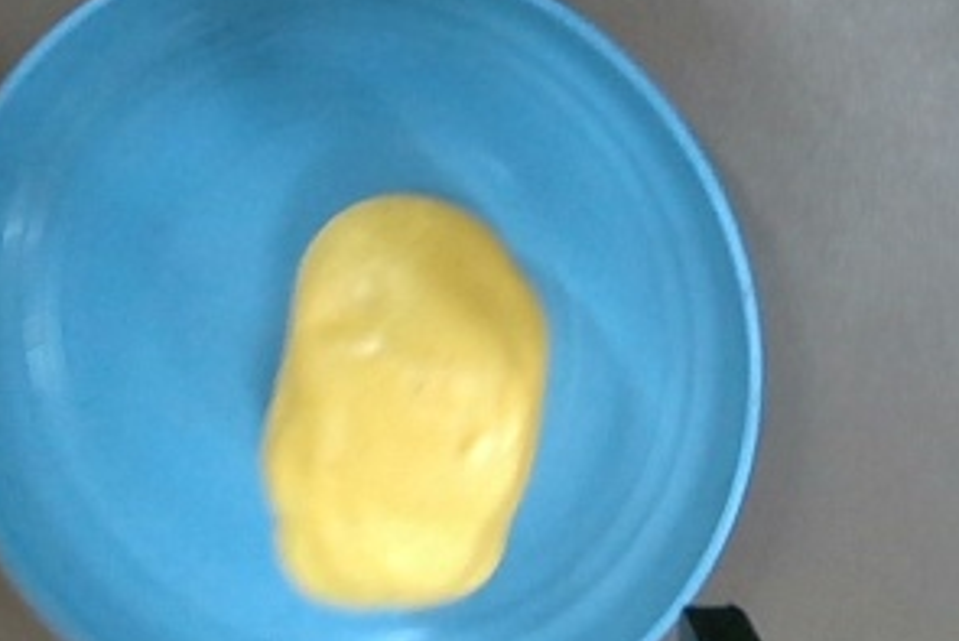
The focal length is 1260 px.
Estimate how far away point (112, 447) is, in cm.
31.2
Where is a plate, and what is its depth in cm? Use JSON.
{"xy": [281, 76], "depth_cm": 29.3}
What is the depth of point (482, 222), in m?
0.292
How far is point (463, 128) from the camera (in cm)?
28.8
